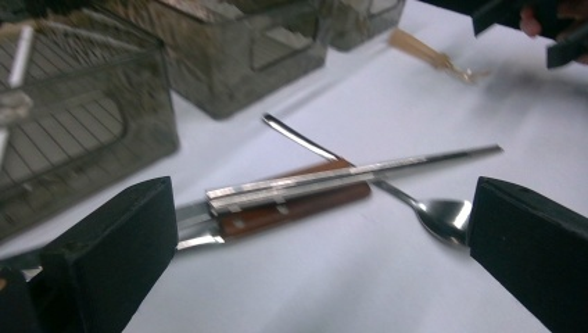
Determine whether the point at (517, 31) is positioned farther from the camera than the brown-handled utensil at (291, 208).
yes
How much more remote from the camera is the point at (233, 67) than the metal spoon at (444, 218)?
3.2 cm
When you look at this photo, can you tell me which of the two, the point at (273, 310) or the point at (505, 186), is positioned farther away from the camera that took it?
the point at (273, 310)
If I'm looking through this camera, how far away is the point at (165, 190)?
7.9 cm
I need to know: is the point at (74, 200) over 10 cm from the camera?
yes
